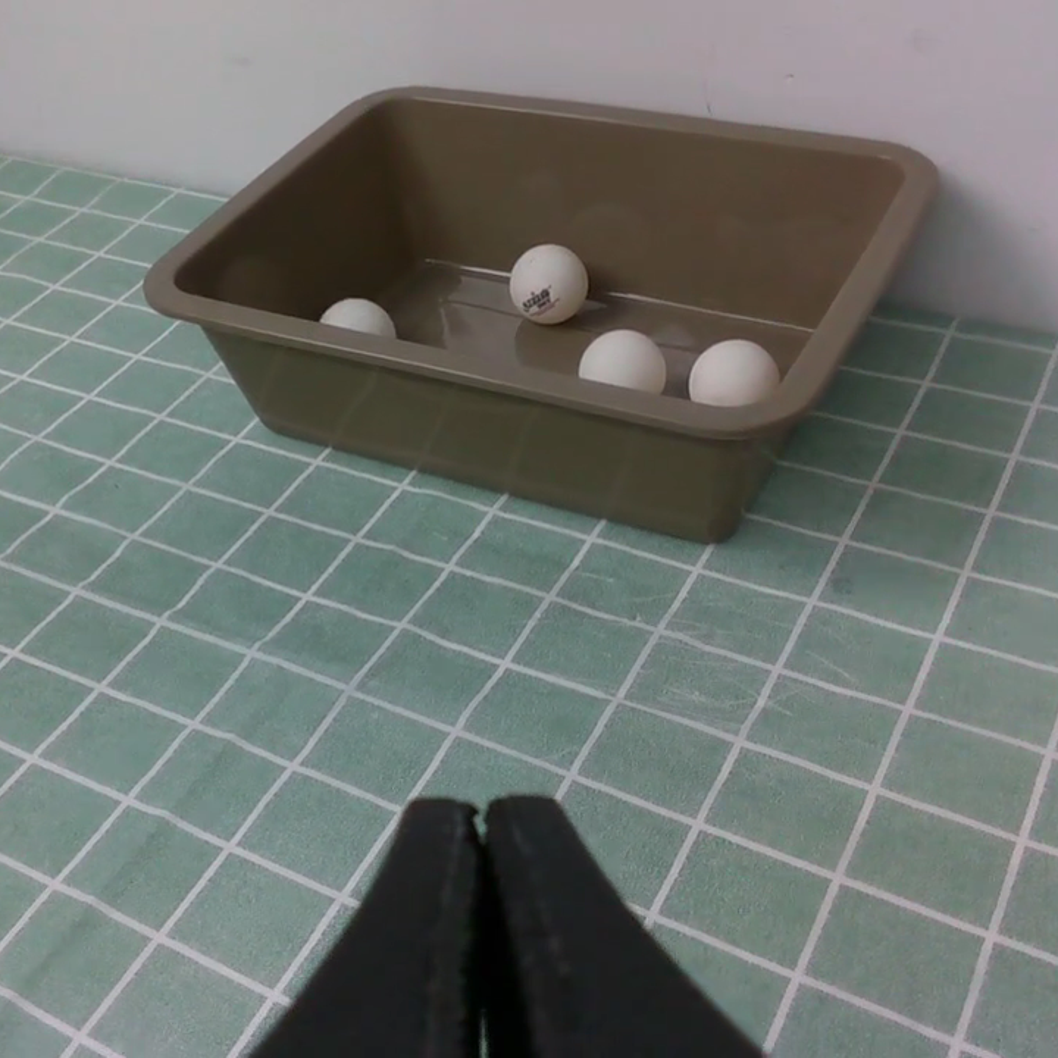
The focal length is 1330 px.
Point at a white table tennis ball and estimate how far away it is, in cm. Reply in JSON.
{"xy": [548, 284], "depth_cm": 68.2}
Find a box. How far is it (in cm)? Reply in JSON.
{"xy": [738, 225], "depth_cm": 66.5}
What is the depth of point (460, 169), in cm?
72.6
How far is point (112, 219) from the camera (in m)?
0.862
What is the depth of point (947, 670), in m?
0.503
